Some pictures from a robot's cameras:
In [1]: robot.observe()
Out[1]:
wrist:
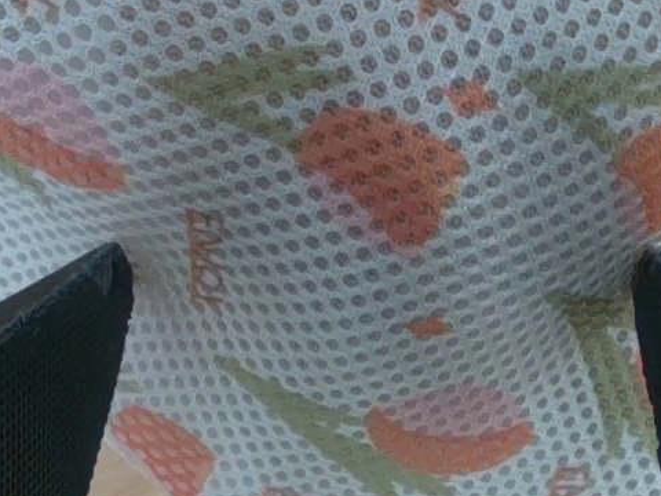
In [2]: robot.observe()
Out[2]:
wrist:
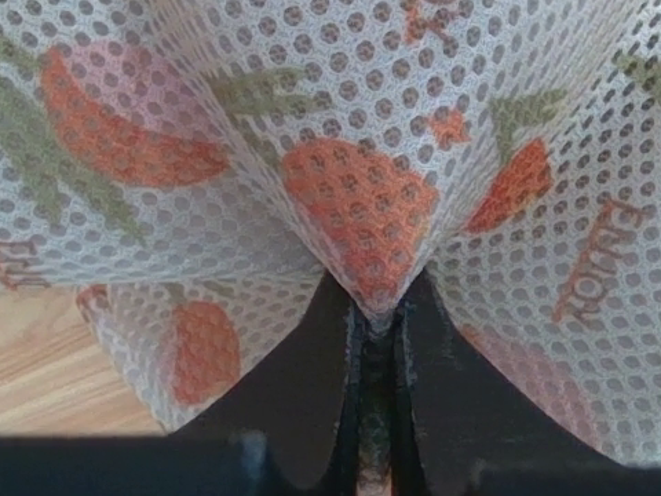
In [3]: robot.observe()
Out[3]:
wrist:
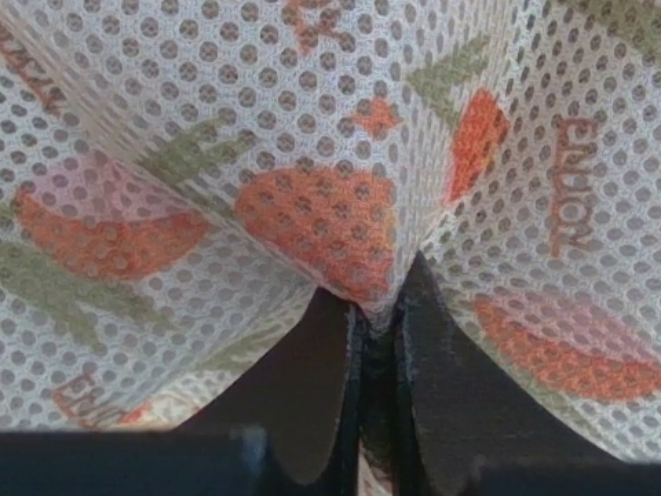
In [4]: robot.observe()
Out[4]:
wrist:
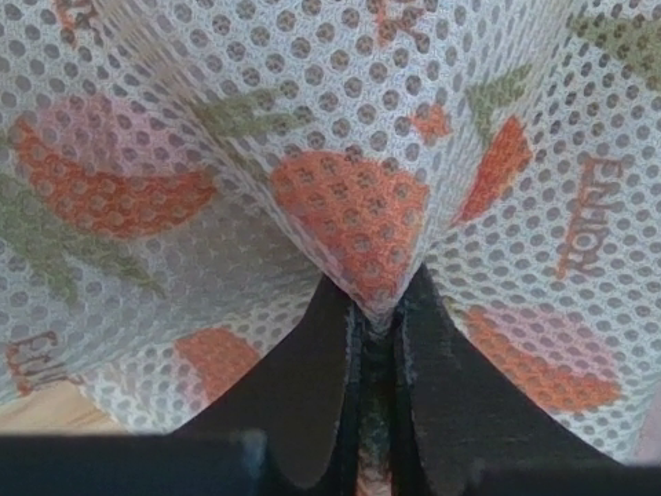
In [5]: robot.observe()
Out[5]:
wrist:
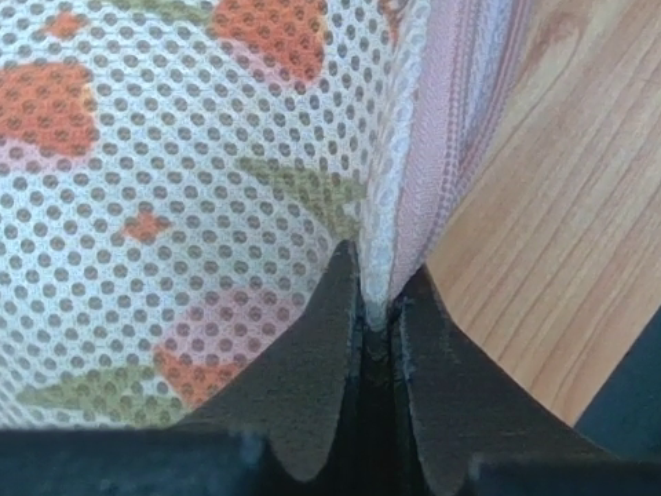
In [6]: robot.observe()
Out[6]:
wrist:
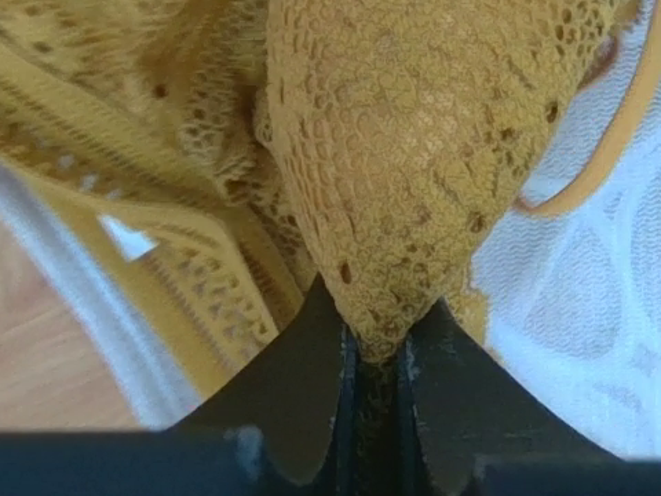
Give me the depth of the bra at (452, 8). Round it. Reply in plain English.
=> It's roughly 10 cm from the lens.
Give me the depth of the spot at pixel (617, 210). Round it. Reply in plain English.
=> Somewhere near 18 cm.
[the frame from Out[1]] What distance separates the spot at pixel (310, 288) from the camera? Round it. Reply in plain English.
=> Around 14 cm.
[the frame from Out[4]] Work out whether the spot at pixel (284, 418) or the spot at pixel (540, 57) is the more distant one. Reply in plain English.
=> The spot at pixel (540, 57) is farther.
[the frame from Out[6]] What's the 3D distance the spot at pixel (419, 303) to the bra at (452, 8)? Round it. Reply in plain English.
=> Roughly 4 cm in a straight line.
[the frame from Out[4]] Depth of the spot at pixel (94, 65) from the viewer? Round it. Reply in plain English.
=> Somewhere near 12 cm.
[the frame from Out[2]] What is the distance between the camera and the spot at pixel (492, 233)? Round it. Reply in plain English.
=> Maybe 14 cm.
